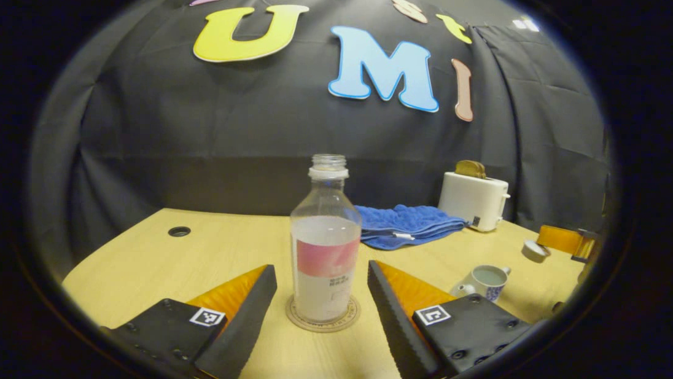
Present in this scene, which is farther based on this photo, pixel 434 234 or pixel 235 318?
pixel 434 234

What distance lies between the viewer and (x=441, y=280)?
268 mm

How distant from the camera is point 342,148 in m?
0.510

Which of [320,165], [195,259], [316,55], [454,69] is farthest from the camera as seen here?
[454,69]

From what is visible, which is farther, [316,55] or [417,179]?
[417,179]

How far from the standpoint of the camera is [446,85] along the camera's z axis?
0.554 m

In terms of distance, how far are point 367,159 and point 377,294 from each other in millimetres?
460

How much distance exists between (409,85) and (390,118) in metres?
0.157

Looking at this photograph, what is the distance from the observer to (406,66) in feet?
1.616

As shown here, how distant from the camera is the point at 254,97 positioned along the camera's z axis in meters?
0.414

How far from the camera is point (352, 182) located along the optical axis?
0.542m

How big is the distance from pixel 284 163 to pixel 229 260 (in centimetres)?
29.8

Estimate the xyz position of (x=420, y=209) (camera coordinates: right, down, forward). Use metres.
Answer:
(0.264, 0.072, 0.575)

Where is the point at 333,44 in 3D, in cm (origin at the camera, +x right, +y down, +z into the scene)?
(0.6, -48.6, 43.2)

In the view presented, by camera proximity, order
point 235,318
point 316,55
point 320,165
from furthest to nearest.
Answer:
point 316,55 → point 320,165 → point 235,318

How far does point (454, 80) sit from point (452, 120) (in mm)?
208

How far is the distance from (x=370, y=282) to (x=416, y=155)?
531 millimetres

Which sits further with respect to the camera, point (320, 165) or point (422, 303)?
point (320, 165)

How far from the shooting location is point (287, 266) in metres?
0.299

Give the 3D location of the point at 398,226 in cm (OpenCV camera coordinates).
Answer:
(15.4, 10.3, 45.9)

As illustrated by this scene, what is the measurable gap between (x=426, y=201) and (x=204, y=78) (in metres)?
0.820

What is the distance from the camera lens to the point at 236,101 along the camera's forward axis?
402mm

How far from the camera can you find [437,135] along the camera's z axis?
0.585 meters
